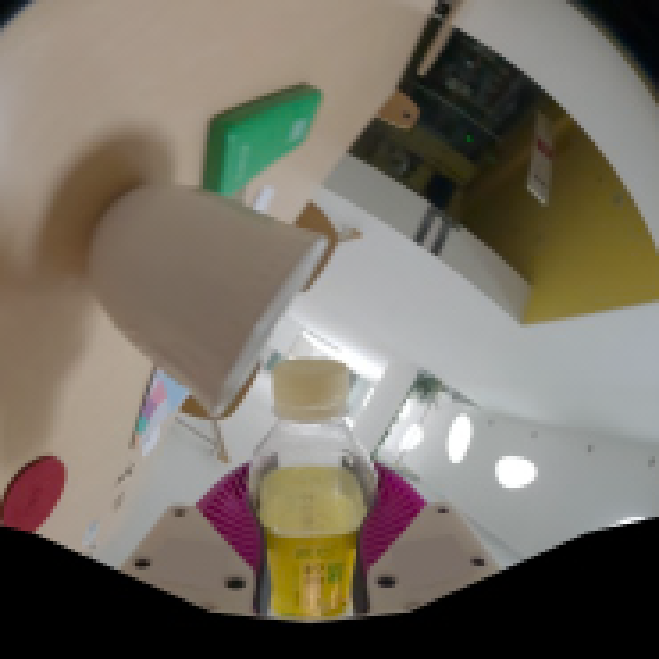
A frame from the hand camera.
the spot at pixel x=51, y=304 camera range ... 11 centimetres
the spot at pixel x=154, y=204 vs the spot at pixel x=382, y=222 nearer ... the spot at pixel x=154, y=204
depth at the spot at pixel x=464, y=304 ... 462 centimetres
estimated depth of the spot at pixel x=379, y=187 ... 440 centimetres
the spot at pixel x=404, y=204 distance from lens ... 441 centimetres
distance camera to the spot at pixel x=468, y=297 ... 447 centimetres
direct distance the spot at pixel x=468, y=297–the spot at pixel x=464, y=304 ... 18 centimetres
